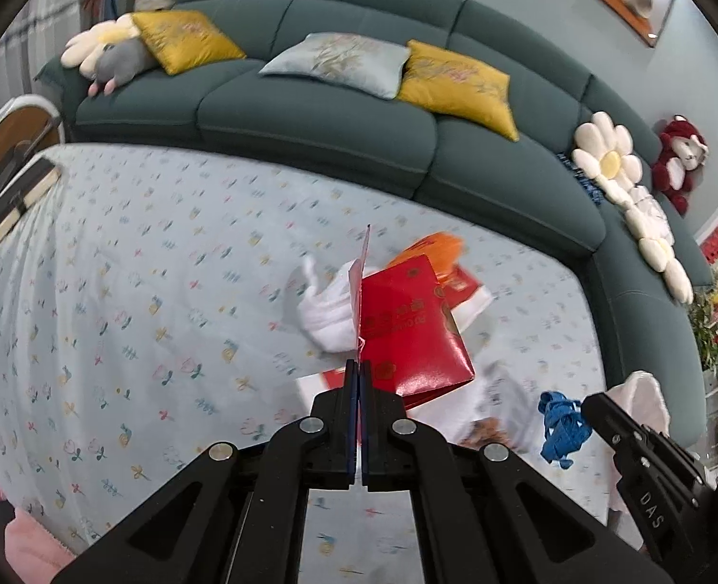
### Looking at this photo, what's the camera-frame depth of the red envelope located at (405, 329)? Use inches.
5.8

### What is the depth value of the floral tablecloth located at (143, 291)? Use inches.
9.9

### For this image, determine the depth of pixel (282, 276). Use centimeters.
30.7

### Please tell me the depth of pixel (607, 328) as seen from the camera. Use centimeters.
66.6

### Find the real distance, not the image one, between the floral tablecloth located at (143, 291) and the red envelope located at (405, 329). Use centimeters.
27.5

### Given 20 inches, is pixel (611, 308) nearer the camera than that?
No.

